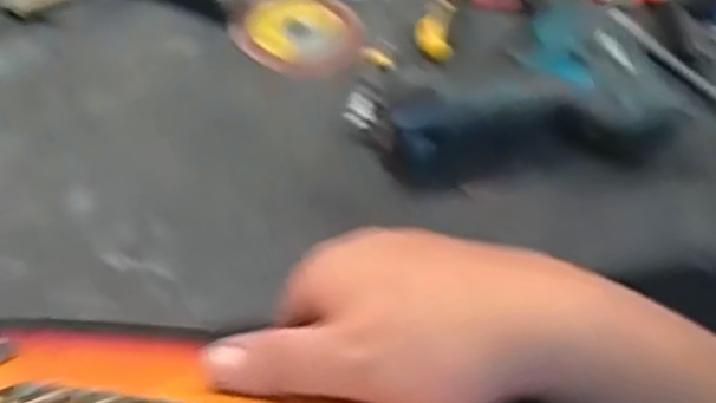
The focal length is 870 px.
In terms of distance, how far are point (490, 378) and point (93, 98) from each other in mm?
373

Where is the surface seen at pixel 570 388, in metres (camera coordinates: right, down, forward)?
(0.077, 0.067, 0.341)

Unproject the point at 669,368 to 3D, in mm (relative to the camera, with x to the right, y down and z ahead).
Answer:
(115, 61, 350)

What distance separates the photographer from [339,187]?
0.55 m

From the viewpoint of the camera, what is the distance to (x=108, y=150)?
1.874 ft

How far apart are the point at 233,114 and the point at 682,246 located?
0.986ft

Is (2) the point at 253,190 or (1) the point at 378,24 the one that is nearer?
(2) the point at 253,190

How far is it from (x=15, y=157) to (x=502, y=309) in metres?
0.36

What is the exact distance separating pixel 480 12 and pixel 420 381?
0.41 metres

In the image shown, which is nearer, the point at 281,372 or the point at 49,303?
the point at 281,372

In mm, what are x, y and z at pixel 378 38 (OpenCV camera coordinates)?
(15, -118, 631)

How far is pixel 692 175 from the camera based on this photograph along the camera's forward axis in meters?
0.59

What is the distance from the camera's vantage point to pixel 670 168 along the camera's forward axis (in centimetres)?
58.5

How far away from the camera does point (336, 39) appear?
641 millimetres

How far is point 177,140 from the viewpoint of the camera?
1.906ft

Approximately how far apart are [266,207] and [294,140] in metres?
0.06

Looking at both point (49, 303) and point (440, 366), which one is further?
point (49, 303)

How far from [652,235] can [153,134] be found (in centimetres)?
33.1

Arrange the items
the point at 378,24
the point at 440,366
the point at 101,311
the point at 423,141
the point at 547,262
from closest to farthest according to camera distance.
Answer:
the point at 440,366
the point at 547,262
the point at 101,311
the point at 423,141
the point at 378,24

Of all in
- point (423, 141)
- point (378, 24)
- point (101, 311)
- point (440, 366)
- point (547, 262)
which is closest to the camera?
point (440, 366)

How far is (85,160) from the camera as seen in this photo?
1.844 ft

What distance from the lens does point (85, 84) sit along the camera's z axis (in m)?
0.60

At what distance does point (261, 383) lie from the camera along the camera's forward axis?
1.134 ft
